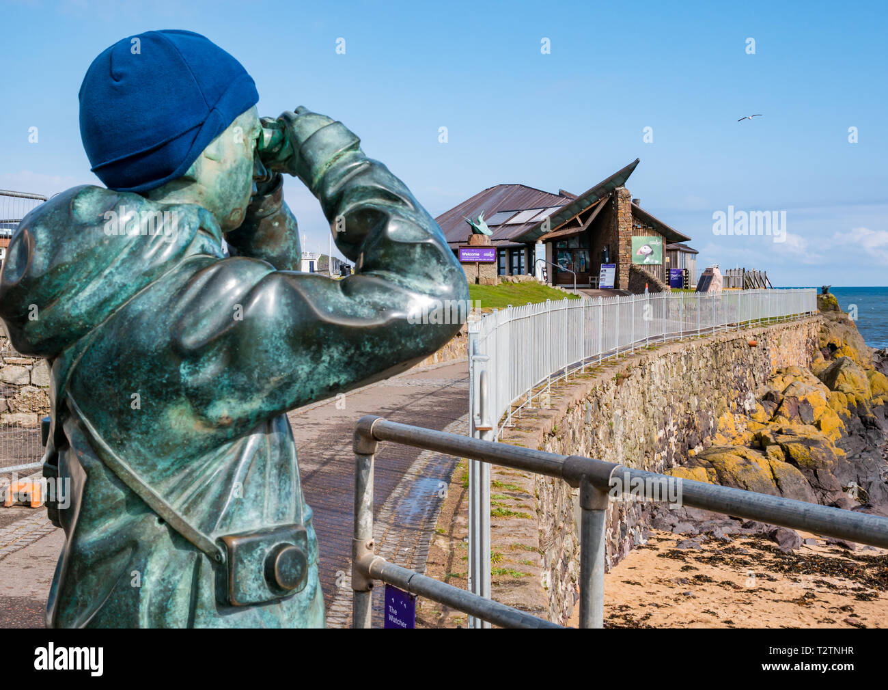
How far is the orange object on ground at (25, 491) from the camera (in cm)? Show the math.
Endpoints: (4, 493), (42, 493)
Actual span ≈ 33.3 cm
Span in the image = 42 - 4 = 38 px
Focal length ≈ 810 px
Depth = focal length × actual span / span in the image = 810 × 33.3 / 38 = 709.8 cm
